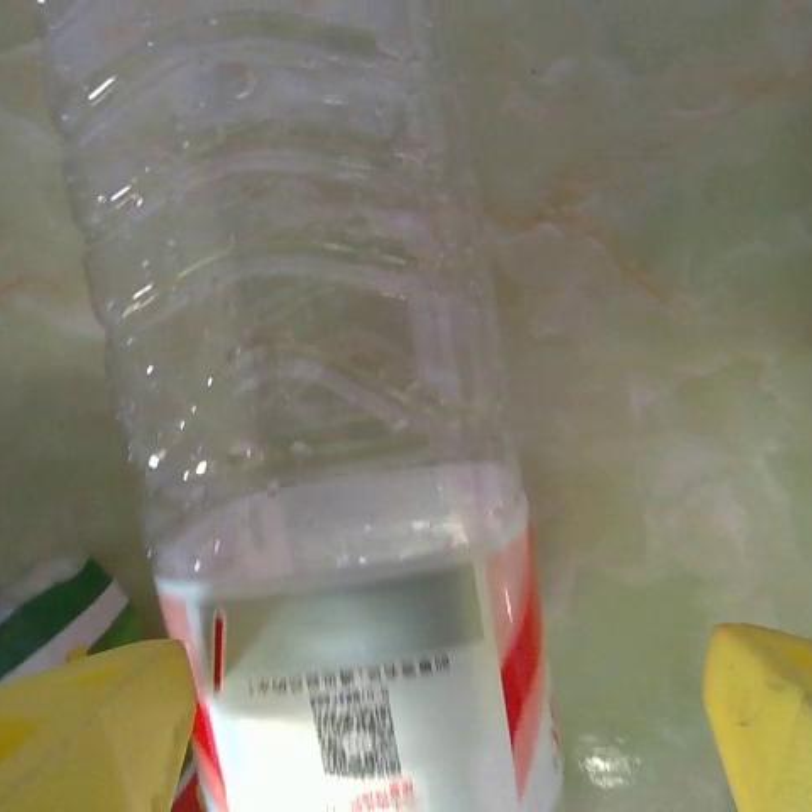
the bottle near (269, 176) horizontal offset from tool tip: 3.8 cm left
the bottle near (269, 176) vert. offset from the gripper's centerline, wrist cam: 5.8 cm up
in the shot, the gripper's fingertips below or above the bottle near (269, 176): below
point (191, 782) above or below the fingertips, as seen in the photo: below
